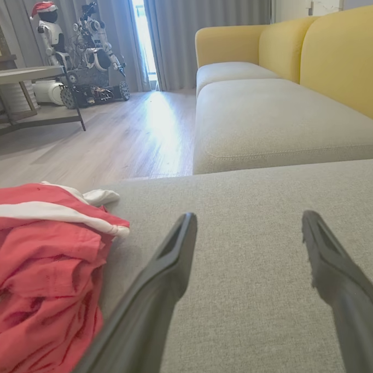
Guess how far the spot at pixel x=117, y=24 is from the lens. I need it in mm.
3488 millimetres
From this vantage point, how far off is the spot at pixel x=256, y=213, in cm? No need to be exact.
33 centimetres
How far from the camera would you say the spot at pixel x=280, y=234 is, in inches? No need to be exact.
11 inches
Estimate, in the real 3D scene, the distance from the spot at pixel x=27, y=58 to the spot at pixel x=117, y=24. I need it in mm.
1176 millimetres
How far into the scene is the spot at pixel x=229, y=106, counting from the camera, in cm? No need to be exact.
94 centimetres
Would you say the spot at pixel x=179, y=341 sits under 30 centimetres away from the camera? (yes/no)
yes
